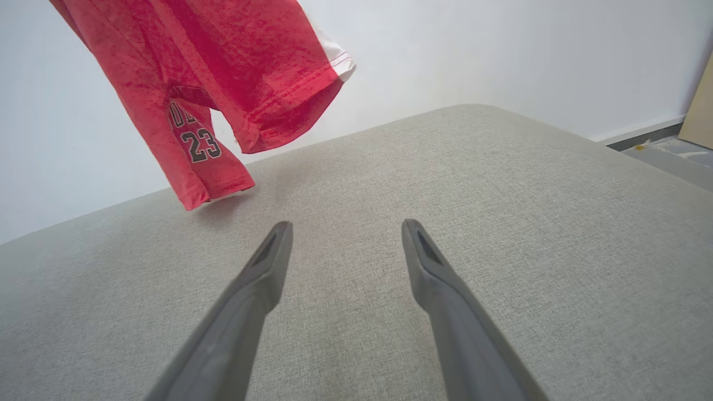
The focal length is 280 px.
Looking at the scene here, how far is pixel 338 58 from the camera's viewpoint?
0.242 metres

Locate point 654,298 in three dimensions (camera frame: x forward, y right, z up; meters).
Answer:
(0.160, 0.182, -0.047)

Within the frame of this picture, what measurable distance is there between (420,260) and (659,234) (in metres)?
0.226

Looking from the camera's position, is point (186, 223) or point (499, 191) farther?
point (186, 223)

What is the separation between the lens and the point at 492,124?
395mm

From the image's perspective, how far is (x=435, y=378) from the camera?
0.503ft

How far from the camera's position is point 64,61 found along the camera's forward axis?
489mm

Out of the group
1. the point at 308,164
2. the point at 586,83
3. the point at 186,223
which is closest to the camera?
the point at 186,223

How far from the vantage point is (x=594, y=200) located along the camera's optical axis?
22.9 centimetres

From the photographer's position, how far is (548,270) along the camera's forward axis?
0.190 metres

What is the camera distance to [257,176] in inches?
15.48

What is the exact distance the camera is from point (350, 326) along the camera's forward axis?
186 mm

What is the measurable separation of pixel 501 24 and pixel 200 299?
767 mm

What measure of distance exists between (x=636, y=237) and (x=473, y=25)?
1.944ft

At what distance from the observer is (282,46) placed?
232 millimetres

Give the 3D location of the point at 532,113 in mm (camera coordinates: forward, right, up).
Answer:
(708, 456, 286)

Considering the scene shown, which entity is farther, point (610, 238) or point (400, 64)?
point (400, 64)

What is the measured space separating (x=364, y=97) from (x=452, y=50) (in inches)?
8.69

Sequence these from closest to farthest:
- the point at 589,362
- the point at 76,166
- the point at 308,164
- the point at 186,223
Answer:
the point at 589,362 < the point at 186,223 < the point at 308,164 < the point at 76,166

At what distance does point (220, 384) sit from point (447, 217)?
0.222 meters

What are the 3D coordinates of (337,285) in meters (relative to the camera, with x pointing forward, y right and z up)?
(0.212, -0.016, -0.049)

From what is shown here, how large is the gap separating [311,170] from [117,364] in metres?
0.275

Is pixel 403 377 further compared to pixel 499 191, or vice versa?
pixel 499 191
